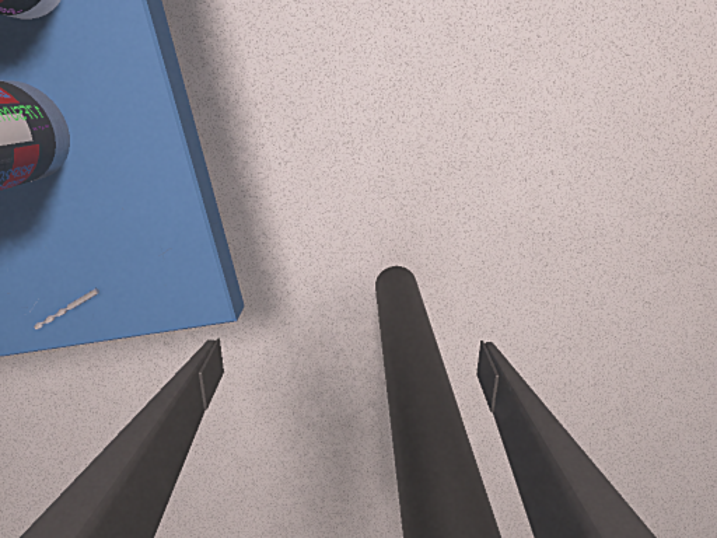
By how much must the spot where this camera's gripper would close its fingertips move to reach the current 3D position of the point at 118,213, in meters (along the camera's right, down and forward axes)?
(-0.153, -0.065, 0.147)

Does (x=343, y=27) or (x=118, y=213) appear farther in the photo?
(x=343, y=27)

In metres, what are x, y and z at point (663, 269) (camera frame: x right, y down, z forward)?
(0.653, 0.002, 1.009)

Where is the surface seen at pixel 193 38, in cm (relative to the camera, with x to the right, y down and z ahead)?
(-29.4, -41.1, 84.1)

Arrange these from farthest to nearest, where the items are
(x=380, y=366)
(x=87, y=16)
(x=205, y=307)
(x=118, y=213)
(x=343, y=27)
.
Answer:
(x=380, y=366)
(x=343, y=27)
(x=205, y=307)
(x=118, y=213)
(x=87, y=16)

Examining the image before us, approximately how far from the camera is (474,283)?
1016 mm

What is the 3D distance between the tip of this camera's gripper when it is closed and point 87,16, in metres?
0.251

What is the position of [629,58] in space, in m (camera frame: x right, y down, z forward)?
(0.495, -0.385, 0.860)

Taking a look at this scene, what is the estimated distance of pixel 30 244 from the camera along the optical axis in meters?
0.312

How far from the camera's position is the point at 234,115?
888 millimetres

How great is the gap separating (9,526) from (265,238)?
1.082 meters

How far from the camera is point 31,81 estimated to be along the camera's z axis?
0.277 m

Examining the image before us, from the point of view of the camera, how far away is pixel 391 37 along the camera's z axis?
0.844 metres

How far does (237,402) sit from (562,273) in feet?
2.607

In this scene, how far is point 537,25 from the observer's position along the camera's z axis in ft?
2.755

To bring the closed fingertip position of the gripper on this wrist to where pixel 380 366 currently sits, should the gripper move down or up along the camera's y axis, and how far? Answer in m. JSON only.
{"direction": "down", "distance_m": 0.195}

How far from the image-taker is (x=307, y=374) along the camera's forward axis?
109.3 cm

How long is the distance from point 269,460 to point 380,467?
27.9cm

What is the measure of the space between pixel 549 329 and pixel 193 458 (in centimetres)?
91.4

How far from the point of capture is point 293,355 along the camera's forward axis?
1.074 metres

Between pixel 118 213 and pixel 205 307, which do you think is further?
pixel 205 307

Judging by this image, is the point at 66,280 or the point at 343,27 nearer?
the point at 66,280

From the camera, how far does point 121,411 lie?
44.25 inches

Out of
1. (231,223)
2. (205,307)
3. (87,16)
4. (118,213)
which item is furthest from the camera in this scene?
(231,223)

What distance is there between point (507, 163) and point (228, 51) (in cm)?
56.3

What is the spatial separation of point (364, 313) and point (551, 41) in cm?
63.6
